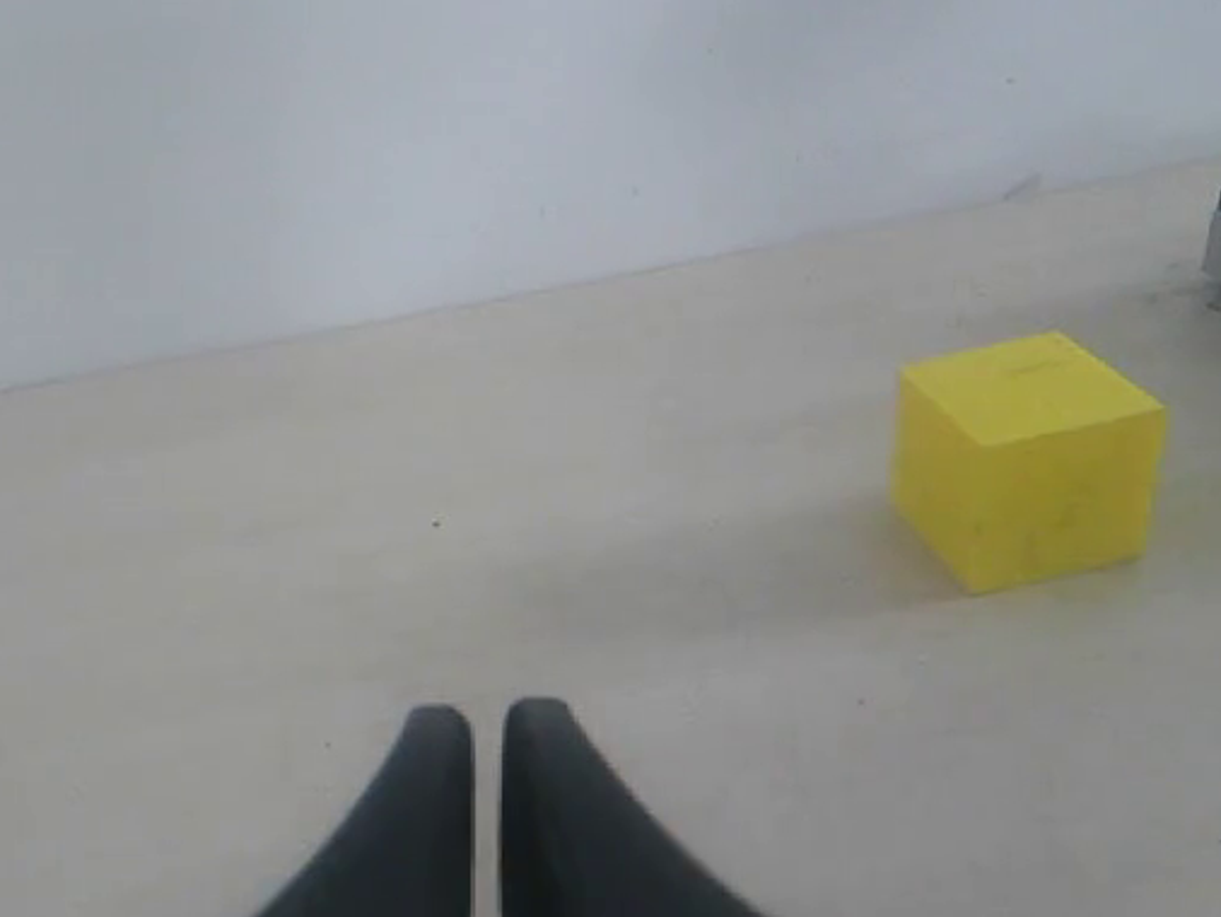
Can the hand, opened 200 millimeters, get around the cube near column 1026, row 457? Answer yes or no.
yes

